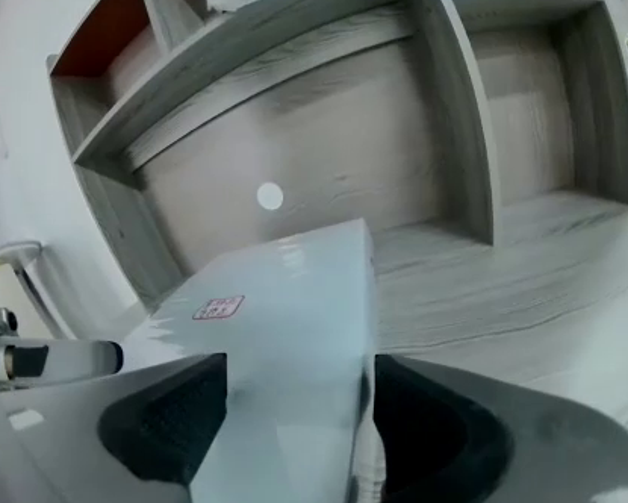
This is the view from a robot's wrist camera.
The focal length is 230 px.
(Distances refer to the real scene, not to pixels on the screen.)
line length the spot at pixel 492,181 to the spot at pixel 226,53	0.36 metres
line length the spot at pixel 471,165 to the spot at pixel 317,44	0.27 metres
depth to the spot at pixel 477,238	0.25 metres
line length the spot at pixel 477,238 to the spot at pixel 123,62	0.73 metres
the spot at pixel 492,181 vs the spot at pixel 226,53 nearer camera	the spot at pixel 492,181
